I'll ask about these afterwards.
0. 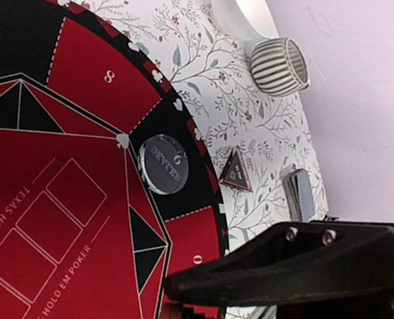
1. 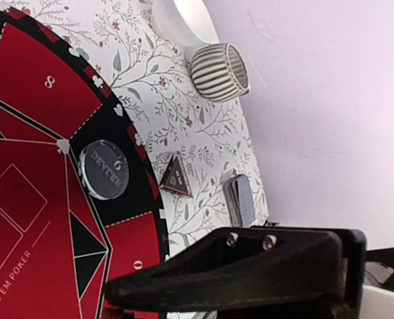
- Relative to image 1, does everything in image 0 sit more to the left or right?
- right
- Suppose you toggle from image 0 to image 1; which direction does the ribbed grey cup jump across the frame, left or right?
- left
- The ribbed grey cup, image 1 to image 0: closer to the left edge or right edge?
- right edge
